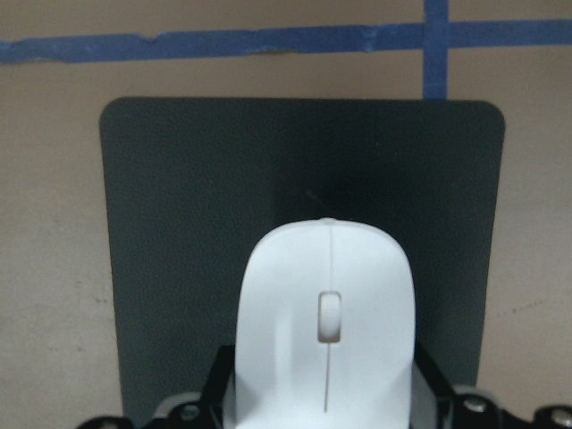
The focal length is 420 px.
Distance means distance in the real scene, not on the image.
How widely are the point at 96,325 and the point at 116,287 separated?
21 mm

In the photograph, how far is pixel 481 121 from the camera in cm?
17.2

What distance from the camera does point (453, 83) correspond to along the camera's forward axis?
0.169 m

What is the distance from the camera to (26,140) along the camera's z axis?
0.546 ft

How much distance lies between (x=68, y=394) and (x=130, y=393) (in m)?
0.028

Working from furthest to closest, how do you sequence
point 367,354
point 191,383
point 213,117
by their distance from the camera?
point 191,383 → point 213,117 → point 367,354

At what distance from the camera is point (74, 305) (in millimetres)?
181

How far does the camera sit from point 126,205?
0.568ft

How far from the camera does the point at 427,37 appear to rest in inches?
6.50

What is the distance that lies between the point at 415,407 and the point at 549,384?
0.106 meters

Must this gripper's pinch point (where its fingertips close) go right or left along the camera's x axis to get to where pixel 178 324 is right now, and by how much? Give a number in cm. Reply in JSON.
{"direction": "left", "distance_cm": 6.0}

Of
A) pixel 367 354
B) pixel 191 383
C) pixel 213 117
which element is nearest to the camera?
pixel 367 354

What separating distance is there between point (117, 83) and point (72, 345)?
0.378 ft

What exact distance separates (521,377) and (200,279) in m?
0.158

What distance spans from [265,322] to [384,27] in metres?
0.122

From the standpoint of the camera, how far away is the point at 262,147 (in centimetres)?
17.1

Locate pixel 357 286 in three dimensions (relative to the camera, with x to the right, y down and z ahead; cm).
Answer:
(2.4, 2.5, 14.4)

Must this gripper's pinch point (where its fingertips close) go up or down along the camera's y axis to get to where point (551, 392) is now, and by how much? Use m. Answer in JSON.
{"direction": "down", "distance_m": 0.028}

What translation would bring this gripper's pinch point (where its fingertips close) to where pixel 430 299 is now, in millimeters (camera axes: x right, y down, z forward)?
(52, -19, 26)

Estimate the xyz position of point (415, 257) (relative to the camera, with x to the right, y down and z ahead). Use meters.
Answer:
(0.056, 0.019, 0.182)

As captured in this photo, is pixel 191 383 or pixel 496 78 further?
pixel 191 383

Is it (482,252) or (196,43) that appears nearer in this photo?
(196,43)

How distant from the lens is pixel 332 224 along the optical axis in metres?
0.145

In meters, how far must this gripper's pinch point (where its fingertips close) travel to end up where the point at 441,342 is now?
0.066

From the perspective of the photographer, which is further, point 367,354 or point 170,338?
point 170,338

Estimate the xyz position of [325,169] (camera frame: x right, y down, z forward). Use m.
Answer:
(0.016, -0.019, 0.173)

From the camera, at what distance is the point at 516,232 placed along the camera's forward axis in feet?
0.598
